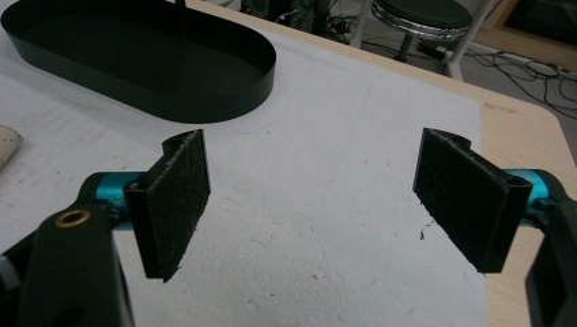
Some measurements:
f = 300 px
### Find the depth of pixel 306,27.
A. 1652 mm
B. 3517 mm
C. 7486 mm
A.

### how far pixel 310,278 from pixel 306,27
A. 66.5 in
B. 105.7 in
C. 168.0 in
A.

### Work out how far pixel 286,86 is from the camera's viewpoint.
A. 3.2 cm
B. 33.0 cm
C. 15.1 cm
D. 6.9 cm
B.

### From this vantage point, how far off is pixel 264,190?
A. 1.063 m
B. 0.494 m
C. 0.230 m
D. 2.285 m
C.

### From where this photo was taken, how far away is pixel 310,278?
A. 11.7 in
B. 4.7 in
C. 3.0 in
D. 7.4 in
D.

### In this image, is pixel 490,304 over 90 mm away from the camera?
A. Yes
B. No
A.

